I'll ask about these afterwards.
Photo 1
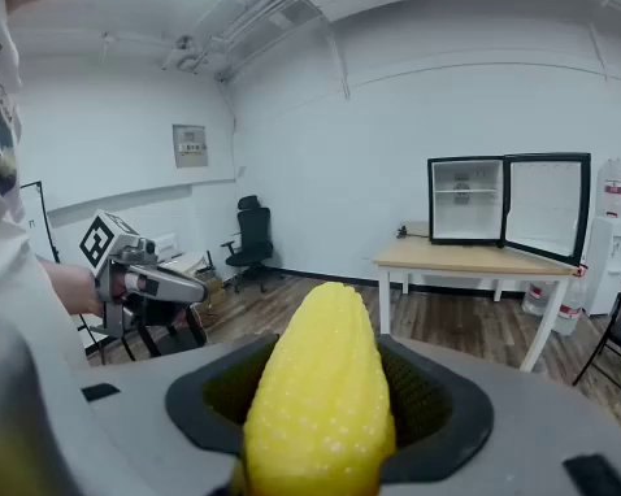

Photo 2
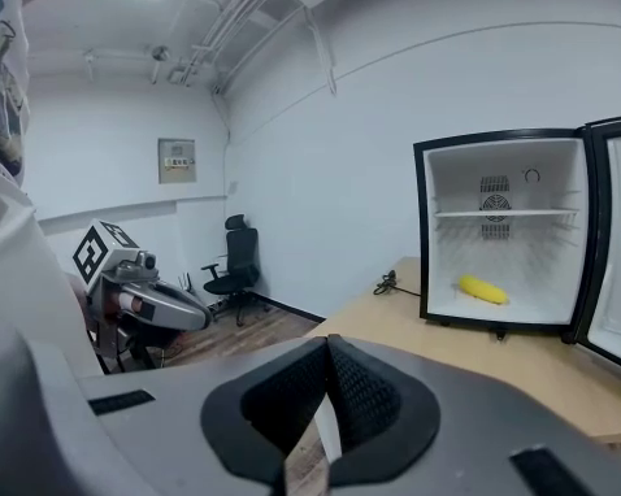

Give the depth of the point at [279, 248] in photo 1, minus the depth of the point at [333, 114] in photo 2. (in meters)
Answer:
1.43 meters.
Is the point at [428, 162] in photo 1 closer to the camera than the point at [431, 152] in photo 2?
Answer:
No.
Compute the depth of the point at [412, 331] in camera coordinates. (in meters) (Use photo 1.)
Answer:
1.35 meters.
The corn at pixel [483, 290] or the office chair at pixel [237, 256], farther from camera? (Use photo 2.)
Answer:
The office chair.
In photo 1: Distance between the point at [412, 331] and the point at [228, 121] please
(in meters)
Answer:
3.39 meters.
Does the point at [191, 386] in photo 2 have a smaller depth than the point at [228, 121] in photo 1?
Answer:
Yes.
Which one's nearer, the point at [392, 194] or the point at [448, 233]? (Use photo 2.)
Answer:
The point at [448, 233].
